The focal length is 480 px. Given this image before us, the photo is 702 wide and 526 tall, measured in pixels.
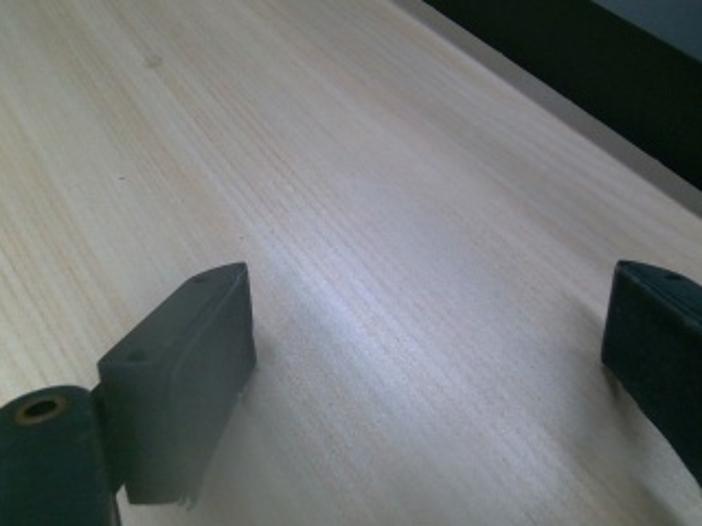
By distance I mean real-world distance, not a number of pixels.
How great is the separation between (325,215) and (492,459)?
0.068 m

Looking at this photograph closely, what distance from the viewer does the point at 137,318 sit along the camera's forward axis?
11.2 centimetres

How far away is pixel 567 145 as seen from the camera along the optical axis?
128 millimetres

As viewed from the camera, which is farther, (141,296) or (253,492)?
(141,296)

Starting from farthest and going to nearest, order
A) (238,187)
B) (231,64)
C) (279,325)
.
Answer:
(231,64) → (238,187) → (279,325)

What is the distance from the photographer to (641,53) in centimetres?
12.0

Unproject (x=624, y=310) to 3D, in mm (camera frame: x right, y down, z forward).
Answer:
(46, 8, 77)

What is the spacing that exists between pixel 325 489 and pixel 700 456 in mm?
63

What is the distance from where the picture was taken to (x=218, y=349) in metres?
0.074

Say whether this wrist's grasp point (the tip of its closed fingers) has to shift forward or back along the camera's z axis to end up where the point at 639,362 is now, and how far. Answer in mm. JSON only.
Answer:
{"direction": "back", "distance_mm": 38}

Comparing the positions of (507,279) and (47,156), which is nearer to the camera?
(507,279)

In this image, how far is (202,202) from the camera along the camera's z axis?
0.419 ft

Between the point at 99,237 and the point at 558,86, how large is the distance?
13.4 cm

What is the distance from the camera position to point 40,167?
138 millimetres

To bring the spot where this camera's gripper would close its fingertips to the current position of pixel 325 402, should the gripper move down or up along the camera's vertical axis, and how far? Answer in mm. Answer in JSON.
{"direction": "down", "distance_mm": 23}

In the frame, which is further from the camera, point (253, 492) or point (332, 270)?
point (332, 270)

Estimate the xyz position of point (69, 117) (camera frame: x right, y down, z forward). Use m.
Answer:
(-0.083, -0.043, 0.147)

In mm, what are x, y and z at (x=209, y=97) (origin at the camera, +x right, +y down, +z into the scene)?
(-42, -50, 147)

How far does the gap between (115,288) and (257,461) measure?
2.15 inches

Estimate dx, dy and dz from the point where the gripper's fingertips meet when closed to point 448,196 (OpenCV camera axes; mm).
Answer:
(8, -24, 11)

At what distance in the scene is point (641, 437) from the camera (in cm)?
9.0

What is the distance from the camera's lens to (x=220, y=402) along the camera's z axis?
0.245ft

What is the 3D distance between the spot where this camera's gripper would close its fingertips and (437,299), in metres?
0.004

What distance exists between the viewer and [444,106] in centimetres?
13.8

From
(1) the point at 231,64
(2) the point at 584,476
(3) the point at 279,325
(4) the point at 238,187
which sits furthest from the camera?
(1) the point at 231,64

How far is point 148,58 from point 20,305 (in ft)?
0.288

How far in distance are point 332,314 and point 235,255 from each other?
0.029m
